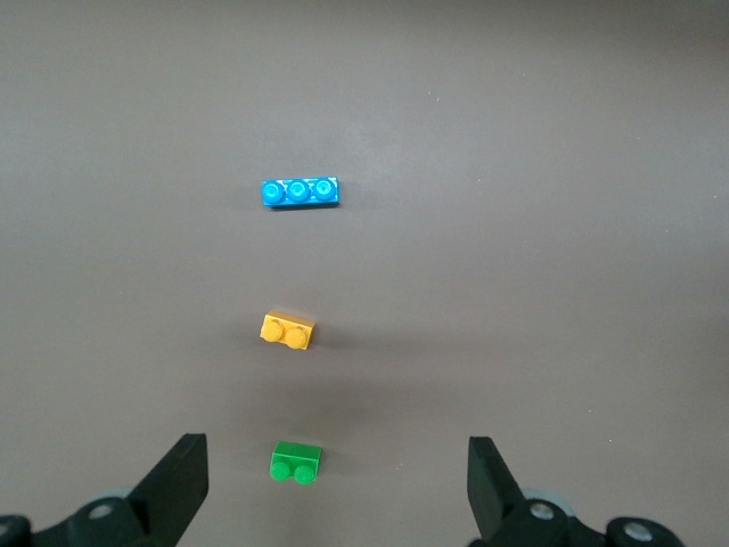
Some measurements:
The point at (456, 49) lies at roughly 0.571 metres from the camera.
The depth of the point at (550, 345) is 0.614 metres.
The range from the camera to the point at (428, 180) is 0.589 metres.
